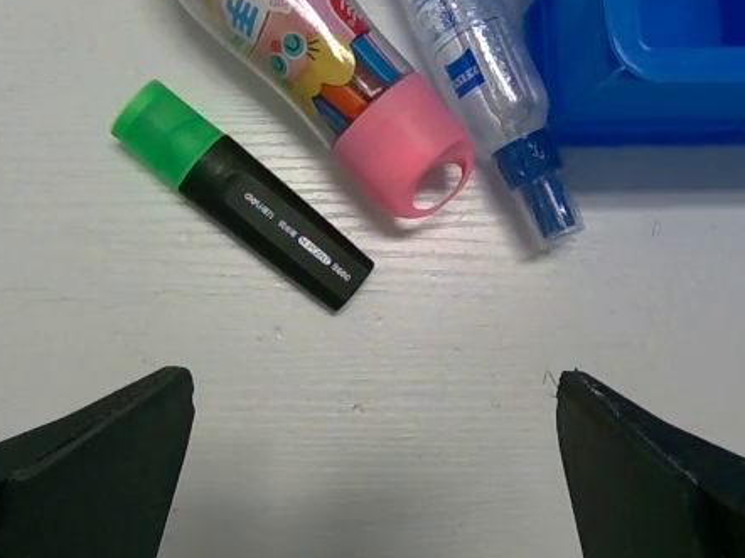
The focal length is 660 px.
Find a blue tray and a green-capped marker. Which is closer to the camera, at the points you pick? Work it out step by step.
Blue tray: pixel (695, 21), depth: about 27.5 cm
Green-capped marker: pixel (192, 155), depth: about 23.2 cm
Compare the depths: 23.2 < 27.5
Closer: green-capped marker
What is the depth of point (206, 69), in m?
0.25
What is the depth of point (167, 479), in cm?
13.7
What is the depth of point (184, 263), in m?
0.25
